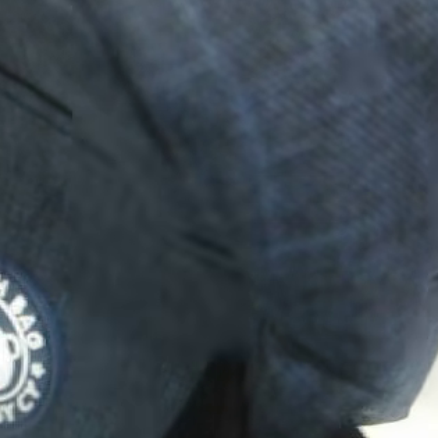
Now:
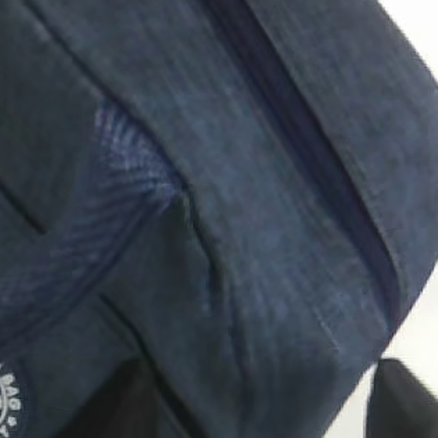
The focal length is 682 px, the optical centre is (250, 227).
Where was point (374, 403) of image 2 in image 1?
on the gripper
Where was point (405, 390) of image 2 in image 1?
on the gripper
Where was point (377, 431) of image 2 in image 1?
on the gripper
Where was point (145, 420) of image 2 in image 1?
on the gripper
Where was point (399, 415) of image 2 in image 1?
on the gripper
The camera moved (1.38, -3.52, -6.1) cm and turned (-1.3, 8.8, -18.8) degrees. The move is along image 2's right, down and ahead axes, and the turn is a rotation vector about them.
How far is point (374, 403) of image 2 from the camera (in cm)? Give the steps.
Same point in image 1: it moves with the camera, so can't triangulate
Depth ≈ 11.2 cm
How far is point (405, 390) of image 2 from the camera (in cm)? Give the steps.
Same point in image 1: it moves with the camera, so can't triangulate
Depth ≈ 10.5 cm
